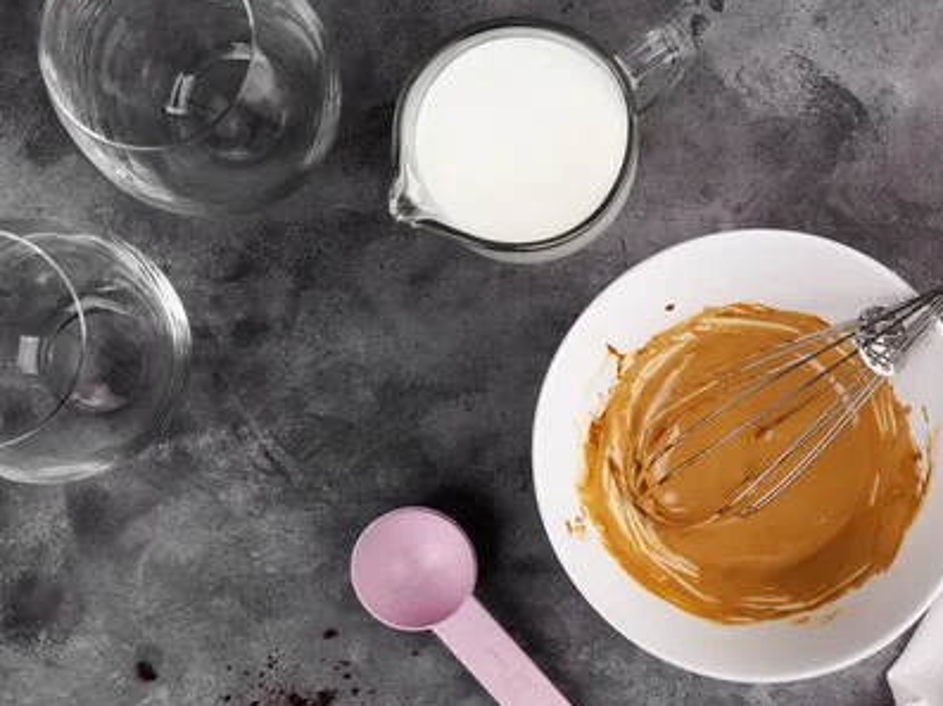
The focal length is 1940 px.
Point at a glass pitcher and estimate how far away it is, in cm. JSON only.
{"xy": [526, 134], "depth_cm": 63.5}
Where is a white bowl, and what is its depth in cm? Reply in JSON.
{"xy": [785, 288], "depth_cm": 64.3}
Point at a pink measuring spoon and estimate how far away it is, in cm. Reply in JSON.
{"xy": [447, 607], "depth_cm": 66.7}
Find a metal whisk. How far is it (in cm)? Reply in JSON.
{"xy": [834, 367], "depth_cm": 63.2}
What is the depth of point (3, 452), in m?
0.629
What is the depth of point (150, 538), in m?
0.681
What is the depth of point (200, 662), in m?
0.682
